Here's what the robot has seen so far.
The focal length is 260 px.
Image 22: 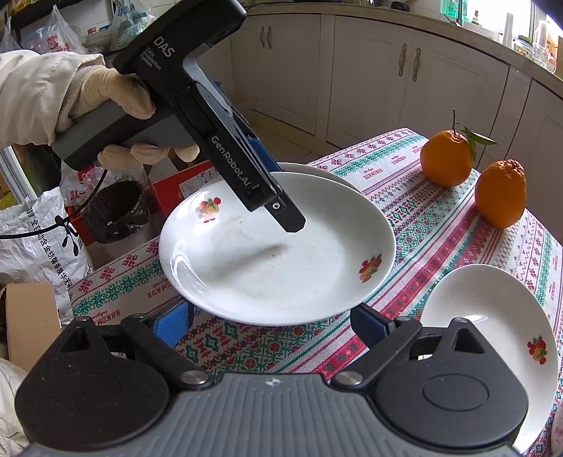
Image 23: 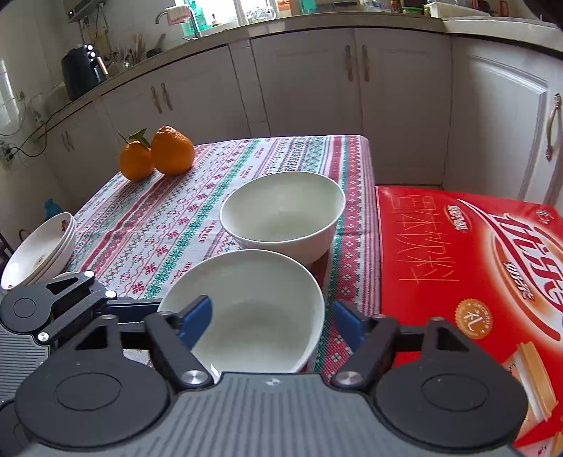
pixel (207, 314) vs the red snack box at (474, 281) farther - The red snack box at (474, 281)
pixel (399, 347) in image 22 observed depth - 0.070 meters
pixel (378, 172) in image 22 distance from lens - 0.325 meters
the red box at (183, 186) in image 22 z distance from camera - 0.734 meters
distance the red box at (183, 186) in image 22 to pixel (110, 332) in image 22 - 0.715 meters
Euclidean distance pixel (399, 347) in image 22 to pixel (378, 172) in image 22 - 0.304 meters
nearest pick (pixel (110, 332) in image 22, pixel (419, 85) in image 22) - Pixel (110, 332) in image 22
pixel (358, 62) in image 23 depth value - 0.740 meters
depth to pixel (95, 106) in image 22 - 0.148 meters
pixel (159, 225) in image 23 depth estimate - 0.337 meters
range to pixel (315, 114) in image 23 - 0.929 meters
